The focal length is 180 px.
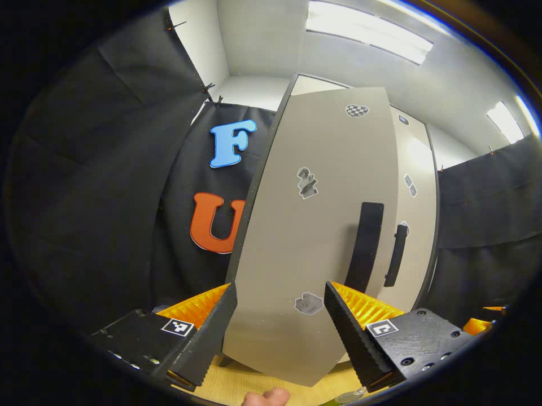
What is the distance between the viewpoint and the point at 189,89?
710 mm

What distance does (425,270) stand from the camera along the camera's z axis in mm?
305

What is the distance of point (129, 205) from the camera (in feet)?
1.752

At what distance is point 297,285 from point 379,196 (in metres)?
0.204

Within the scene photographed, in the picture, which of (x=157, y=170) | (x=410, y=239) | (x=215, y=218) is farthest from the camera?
(x=215, y=218)

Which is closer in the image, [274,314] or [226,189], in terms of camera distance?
[274,314]

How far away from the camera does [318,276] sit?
25.2 cm

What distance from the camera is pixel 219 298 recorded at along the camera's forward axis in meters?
0.116

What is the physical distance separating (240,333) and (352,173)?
395 millimetres

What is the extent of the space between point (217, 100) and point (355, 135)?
3.623 feet

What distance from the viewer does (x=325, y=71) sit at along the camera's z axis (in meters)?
1.292

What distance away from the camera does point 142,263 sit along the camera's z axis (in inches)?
23.29

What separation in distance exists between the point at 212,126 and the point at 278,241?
939 millimetres

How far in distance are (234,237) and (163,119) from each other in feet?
2.335

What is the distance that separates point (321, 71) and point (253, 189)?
1866 mm

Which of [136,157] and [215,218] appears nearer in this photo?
[136,157]

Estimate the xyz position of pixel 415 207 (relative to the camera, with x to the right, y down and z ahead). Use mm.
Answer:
(339, 10, 325)

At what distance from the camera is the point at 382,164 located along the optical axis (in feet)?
0.798

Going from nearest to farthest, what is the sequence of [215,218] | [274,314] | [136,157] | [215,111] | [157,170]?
[274,314] → [136,157] → [157,170] → [215,218] → [215,111]

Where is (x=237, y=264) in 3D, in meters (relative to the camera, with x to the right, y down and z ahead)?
(-0.062, 0.127, 0.308)

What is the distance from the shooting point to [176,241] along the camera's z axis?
73.3cm

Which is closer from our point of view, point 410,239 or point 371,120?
point 371,120

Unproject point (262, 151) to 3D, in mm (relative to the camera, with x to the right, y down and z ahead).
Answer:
(-18, -120, 359)
